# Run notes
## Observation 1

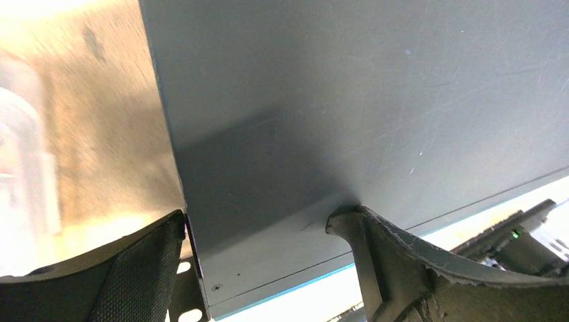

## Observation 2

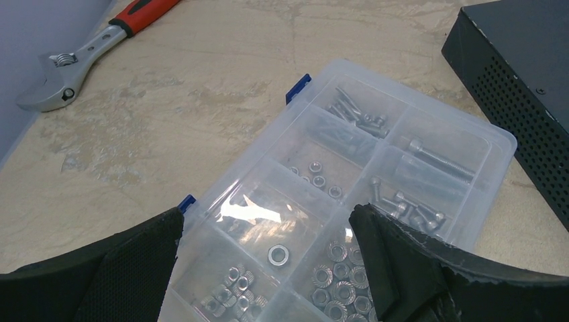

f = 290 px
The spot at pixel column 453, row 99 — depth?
about 24.7 cm
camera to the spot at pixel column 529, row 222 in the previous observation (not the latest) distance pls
about 44.1 cm
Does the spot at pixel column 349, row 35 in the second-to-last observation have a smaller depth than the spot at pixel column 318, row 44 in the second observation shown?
yes
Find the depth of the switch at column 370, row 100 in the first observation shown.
about 11.9 cm
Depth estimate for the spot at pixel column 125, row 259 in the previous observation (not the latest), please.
about 8.3 cm
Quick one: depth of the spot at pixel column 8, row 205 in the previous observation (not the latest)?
about 11.6 cm
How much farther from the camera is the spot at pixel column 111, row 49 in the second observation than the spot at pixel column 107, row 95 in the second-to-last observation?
19.6 cm
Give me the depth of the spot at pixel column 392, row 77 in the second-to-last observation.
about 11.7 cm
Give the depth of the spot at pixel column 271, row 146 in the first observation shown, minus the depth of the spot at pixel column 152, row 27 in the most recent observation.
-20.4 cm
